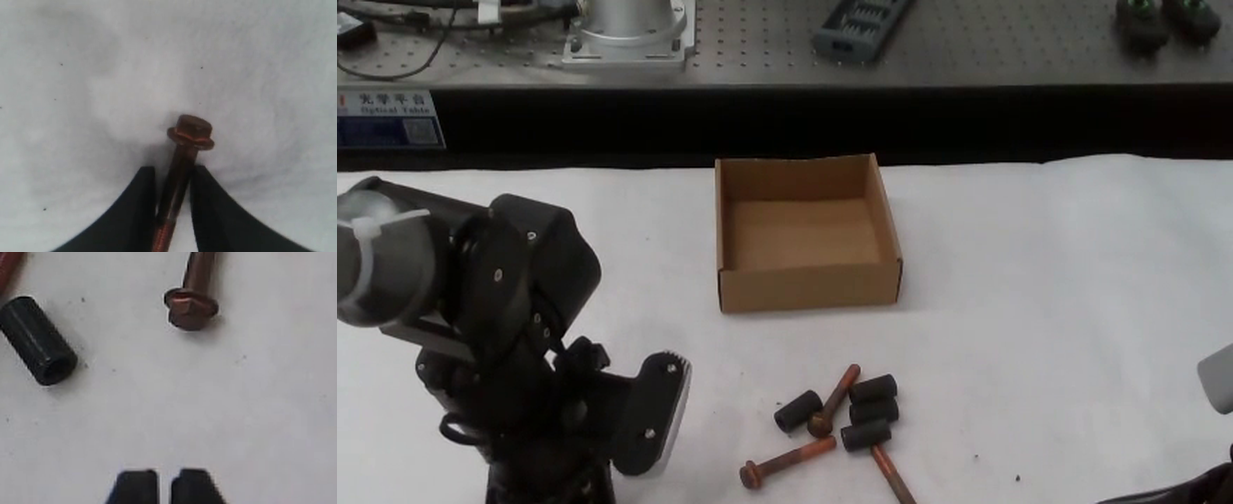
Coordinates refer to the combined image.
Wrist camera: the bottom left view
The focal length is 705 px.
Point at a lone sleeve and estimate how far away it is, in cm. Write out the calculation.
Pixel: (39, 342)
Edge pixels: (8, 301), (64, 379)
Apparent size = √((64 − 8)² + (379 − 301)²) = 96 px
Real size ≈ 3.7 cm
Depth = focal length × real size ÷ apparent size = 705 × 3.7 ÷ 96 = 27.2 cm
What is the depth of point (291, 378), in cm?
24.2
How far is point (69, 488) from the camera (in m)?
0.252
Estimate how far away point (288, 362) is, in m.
0.244
